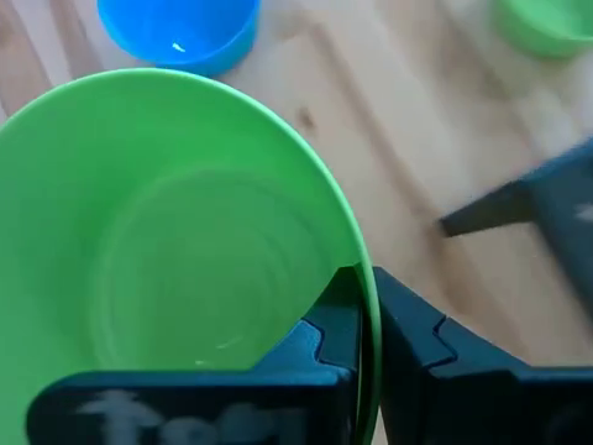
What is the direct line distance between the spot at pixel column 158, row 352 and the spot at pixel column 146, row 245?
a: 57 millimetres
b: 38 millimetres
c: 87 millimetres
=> b
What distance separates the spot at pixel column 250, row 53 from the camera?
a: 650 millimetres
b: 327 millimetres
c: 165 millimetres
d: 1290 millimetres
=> b
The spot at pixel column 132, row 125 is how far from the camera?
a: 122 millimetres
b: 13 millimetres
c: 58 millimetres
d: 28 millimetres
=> a
